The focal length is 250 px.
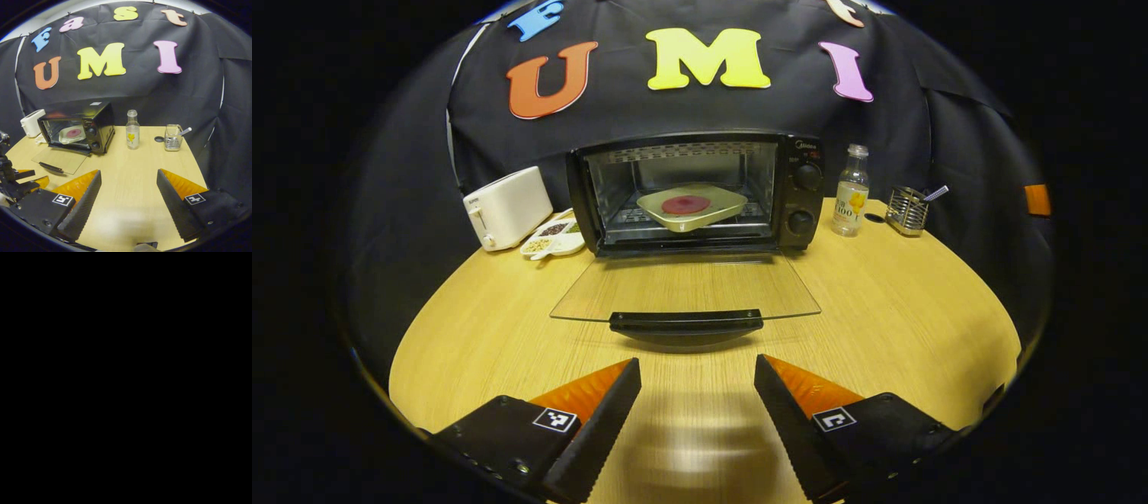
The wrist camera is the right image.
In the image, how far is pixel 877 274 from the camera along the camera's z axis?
286 millimetres

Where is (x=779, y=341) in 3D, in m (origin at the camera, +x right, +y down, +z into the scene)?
(0.077, 0.097, 0.212)

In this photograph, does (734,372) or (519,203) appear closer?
(734,372)

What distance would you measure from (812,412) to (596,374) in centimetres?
11.3

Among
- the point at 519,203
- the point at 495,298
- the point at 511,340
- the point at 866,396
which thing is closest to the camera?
the point at 866,396

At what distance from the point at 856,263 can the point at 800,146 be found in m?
0.208

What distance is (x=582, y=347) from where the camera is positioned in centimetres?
21.5

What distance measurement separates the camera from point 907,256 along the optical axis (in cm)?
31.8

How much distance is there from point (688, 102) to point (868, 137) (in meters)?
0.578

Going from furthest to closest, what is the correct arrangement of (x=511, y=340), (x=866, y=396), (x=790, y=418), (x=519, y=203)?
(x=519, y=203)
(x=511, y=340)
(x=866, y=396)
(x=790, y=418)

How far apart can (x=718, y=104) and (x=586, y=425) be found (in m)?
0.700

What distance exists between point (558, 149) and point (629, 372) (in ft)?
2.233

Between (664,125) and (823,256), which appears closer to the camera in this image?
(823,256)

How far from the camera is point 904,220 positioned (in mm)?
369

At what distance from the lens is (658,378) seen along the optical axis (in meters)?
0.184

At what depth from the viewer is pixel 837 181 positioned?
2.100ft

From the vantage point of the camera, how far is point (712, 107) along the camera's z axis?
1.743 ft

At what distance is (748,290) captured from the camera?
0.280 m

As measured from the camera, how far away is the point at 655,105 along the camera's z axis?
521 millimetres

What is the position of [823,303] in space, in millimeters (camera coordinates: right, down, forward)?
(142, 66, 250)

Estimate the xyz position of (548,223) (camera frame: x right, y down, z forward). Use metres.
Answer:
(-0.342, -0.075, 0.470)

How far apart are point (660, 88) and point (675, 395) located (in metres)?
0.707

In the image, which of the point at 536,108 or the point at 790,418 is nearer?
the point at 790,418
